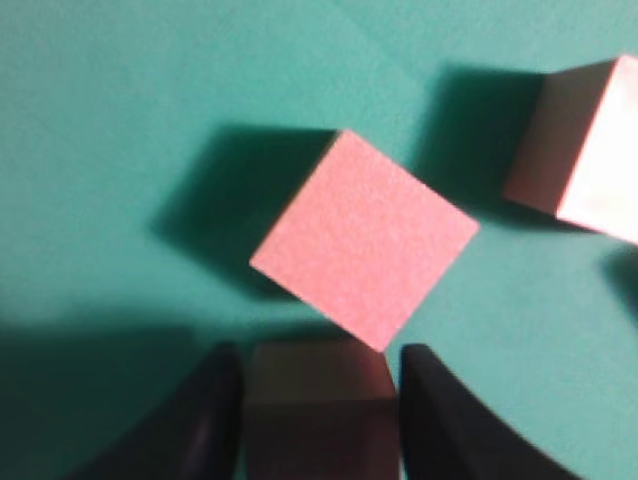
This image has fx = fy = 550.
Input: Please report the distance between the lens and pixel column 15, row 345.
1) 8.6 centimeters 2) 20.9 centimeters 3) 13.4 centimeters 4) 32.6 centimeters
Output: 3
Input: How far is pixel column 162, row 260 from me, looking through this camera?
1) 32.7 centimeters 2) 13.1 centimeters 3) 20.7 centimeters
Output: 2
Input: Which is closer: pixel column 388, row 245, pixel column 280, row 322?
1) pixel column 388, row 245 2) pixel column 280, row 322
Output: 1
